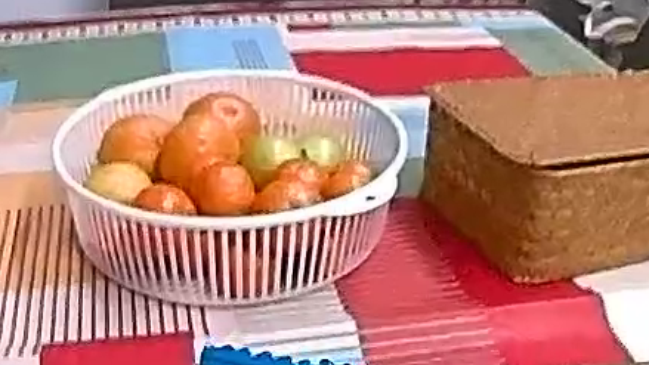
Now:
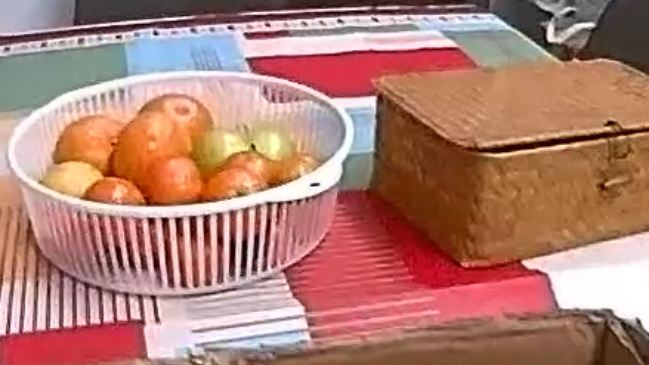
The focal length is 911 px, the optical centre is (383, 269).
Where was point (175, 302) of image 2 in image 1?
[224, 313]
